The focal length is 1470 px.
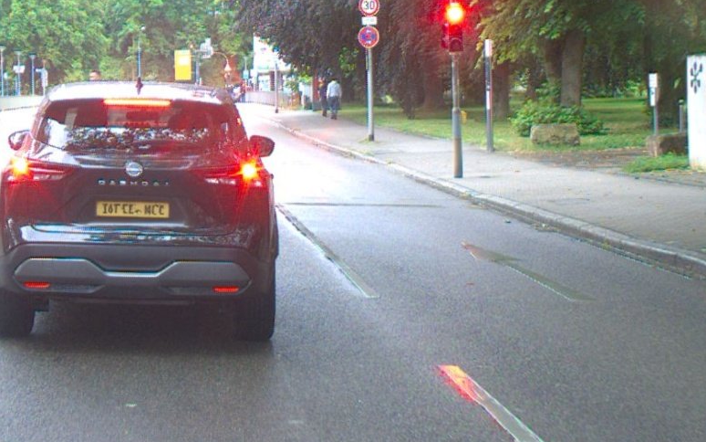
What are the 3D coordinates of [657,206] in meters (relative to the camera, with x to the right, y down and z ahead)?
(3.82, -0.19, 19.22)

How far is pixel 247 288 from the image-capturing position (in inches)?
351

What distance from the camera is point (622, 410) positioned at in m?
7.71

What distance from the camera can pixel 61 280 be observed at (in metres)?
8.73

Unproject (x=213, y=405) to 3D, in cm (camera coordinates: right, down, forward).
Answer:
(-73, 92, 774)

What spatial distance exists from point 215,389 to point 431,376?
4.01 ft

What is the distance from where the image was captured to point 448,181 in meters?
26.6

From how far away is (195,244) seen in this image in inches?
343

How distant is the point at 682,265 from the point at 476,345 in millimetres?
5651

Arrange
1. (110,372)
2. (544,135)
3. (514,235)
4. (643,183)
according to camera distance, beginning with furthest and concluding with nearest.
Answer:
1. (544,135)
2. (643,183)
3. (514,235)
4. (110,372)

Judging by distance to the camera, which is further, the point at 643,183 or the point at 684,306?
the point at 643,183

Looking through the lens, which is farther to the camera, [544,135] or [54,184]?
[544,135]

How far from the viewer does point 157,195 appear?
874 centimetres

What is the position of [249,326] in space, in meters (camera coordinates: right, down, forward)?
(-0.63, 0.60, 8.93)

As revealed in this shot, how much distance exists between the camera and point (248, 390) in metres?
8.03

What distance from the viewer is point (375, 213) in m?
20.3

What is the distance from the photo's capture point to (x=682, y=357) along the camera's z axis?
30.7 ft

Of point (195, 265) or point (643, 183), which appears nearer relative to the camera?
point (195, 265)

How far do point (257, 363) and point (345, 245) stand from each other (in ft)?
23.5

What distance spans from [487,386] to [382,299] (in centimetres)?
338

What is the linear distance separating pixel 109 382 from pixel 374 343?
193 centimetres

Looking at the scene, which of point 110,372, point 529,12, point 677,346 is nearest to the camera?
point 110,372

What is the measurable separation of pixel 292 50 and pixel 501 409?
57638 millimetres
